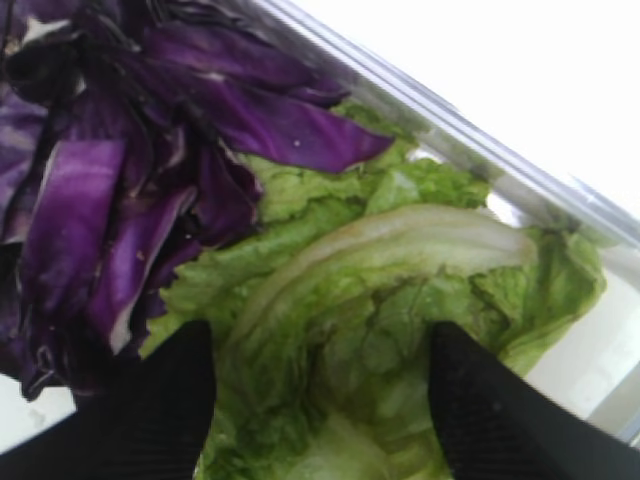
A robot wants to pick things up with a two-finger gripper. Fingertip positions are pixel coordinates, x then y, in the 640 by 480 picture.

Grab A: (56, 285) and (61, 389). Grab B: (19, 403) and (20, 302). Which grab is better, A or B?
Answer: A

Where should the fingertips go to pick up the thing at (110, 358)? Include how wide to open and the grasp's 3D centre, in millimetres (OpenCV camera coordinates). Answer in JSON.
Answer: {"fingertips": [[48, 258], [100, 409]], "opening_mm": 47, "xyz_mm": [-68, 31, 135]}

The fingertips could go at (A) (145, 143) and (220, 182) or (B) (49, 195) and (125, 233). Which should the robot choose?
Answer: A

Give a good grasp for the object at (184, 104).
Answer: [[124, 109], [242, 178]]

